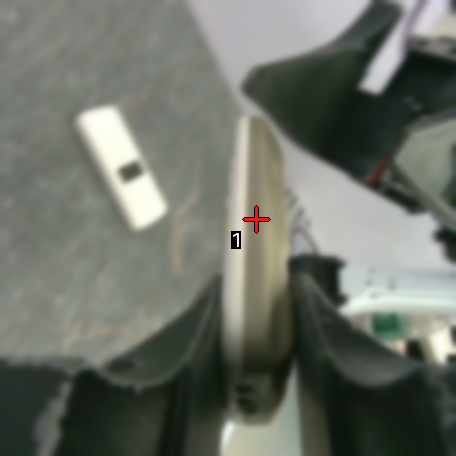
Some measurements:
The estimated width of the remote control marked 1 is 2 centimetres.
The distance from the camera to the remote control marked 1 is 14 centimetres.
